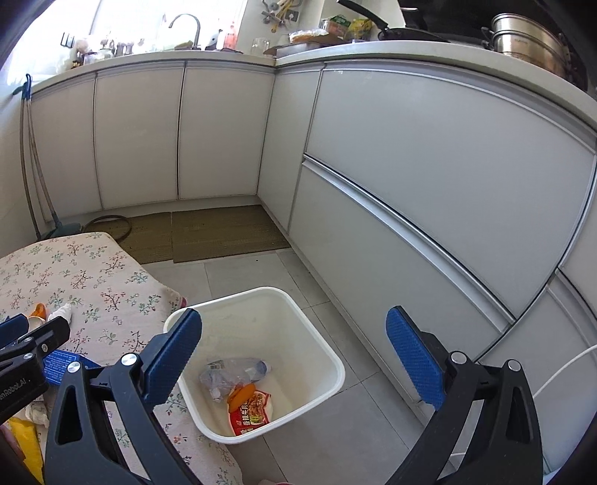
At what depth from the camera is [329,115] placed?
56.6 centimetres

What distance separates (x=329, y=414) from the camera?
446mm

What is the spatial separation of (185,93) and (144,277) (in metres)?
0.776

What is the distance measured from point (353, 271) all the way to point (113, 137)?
1.040 m

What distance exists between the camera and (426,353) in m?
0.068

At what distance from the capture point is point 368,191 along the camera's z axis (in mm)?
491

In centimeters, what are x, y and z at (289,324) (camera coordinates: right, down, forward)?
(-0.8, 13.8, 39.7)

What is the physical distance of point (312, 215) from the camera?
717 mm

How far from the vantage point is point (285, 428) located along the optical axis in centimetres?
40.5

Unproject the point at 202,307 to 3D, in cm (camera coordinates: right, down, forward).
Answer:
(-14.7, 9.7, 34.1)

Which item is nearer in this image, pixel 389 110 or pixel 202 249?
pixel 389 110

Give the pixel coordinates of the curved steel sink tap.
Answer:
[197, 33]

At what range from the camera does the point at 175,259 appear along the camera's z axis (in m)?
0.779

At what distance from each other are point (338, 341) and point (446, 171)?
1.747 feet

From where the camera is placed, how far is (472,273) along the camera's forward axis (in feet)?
0.963

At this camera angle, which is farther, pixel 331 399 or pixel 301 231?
pixel 301 231

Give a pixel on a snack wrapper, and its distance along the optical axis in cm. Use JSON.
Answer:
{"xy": [253, 412], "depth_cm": 38.3}

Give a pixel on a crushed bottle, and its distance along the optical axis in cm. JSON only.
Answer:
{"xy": [233, 371], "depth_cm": 43.8}

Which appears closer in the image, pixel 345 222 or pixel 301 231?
pixel 345 222

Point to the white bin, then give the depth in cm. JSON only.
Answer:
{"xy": [328, 350], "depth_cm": 32.0}

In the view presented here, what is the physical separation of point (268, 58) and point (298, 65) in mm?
210
